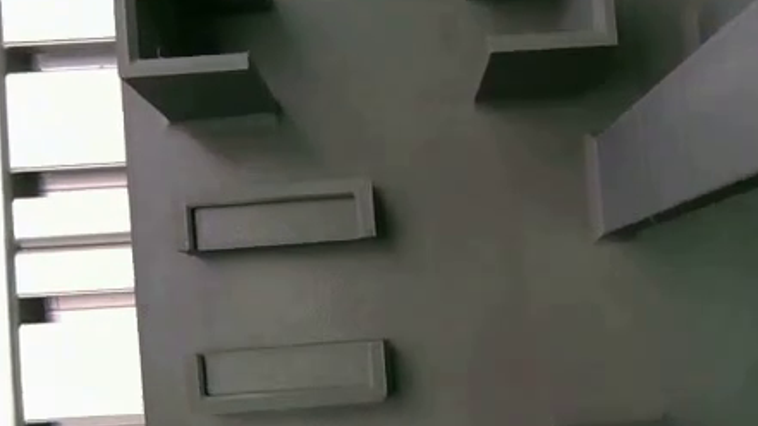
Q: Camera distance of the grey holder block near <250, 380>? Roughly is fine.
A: 0.20 m.
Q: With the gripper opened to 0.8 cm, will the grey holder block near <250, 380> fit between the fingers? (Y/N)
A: N.
